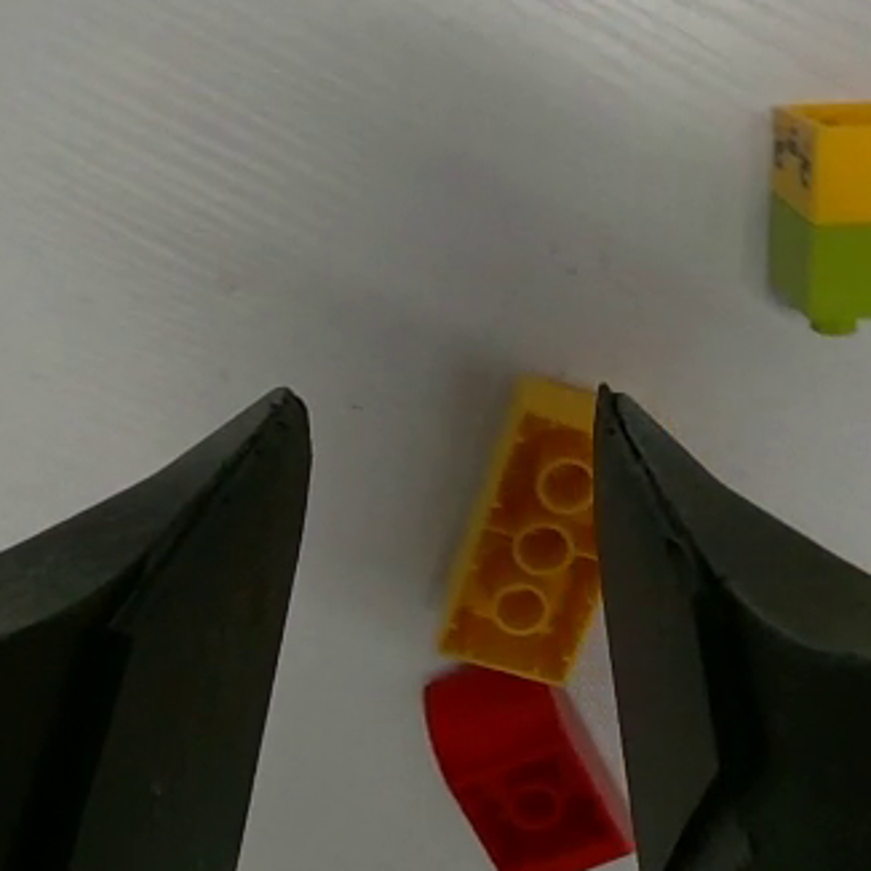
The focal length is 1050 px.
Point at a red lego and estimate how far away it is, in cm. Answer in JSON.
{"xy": [519, 760], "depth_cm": 24.7}
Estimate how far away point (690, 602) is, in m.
0.080
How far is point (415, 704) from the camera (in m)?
0.267
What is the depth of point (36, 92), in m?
0.222
